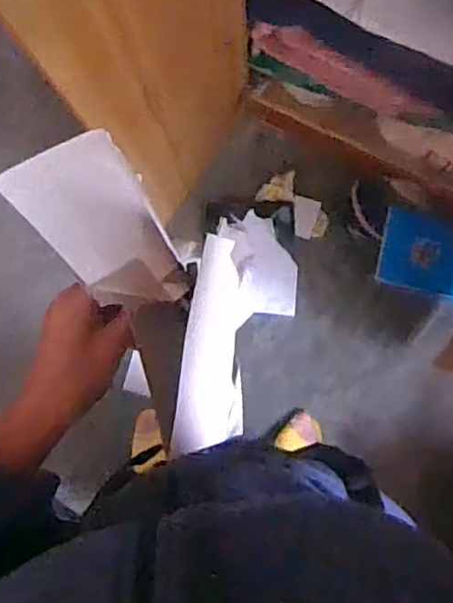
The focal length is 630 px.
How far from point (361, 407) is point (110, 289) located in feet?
3.420

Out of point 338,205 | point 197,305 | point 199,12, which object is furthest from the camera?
point 338,205

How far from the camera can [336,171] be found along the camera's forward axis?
1.349m

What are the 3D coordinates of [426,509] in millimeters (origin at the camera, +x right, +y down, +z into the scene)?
(384, 386, 1341)

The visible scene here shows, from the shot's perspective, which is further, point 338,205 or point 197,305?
point 338,205

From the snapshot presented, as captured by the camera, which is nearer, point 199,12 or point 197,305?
point 197,305

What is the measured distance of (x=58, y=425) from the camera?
438 millimetres

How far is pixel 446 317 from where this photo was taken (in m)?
1.329

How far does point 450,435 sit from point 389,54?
2.477 feet

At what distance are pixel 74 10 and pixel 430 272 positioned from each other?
3.259ft

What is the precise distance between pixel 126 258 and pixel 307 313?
3.218ft

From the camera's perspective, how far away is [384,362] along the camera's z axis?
1.359 meters

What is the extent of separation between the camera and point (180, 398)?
397 millimetres

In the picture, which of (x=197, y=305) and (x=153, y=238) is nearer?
(x=197, y=305)

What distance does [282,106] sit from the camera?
1295mm

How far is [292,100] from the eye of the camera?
128.4 cm

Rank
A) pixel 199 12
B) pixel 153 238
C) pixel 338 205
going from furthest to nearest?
pixel 338 205 → pixel 199 12 → pixel 153 238

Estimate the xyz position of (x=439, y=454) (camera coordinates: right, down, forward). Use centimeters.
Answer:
(41.6, 28.5, 133.8)

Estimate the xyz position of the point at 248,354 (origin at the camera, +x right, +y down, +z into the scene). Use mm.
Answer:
(44, 100, 1355)

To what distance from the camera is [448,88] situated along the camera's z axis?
1000mm

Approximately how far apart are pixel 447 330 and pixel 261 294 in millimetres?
379

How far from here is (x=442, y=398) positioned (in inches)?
52.41

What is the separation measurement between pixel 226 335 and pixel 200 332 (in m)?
0.041
